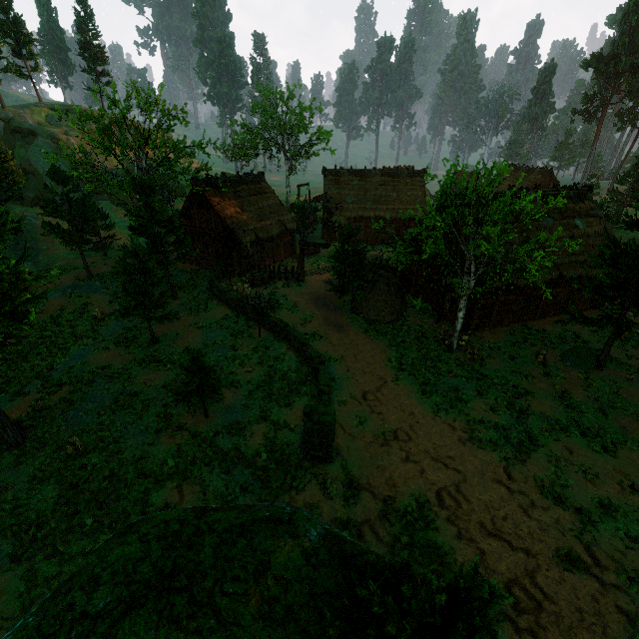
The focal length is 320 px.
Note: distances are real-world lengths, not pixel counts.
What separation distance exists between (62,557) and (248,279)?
20016 mm

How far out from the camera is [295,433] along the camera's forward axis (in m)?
13.5

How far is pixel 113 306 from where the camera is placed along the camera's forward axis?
78.6ft

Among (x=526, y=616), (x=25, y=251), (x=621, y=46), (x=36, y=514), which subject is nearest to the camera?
(x=526, y=616)

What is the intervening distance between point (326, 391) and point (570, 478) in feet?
31.3

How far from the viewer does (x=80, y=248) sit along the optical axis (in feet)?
88.3

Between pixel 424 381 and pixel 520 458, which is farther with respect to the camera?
pixel 424 381

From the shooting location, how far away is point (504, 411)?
14656mm

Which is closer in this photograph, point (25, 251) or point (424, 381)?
point (25, 251)

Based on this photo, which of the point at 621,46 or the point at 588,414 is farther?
the point at 621,46

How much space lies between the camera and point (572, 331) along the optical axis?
68.4ft

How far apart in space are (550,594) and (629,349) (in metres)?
17.5

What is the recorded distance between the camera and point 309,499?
1084cm

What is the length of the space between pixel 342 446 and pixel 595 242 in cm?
2245

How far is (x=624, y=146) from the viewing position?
72.8 m

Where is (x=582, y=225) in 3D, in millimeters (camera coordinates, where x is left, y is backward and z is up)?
(-17910, -21750, 6423)

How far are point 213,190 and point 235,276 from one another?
7.41m

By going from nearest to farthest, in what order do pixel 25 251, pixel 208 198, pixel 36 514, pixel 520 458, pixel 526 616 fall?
pixel 526 616, pixel 36 514, pixel 25 251, pixel 520 458, pixel 208 198

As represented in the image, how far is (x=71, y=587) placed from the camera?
452 centimetres

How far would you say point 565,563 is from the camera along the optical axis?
9.22 m

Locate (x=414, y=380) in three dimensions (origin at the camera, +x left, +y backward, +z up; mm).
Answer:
(-4990, -16719, -3213)

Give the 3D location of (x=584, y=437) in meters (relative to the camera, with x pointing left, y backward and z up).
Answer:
(-10.88, -13.12, -4.86)

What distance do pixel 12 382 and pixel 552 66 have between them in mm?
106920
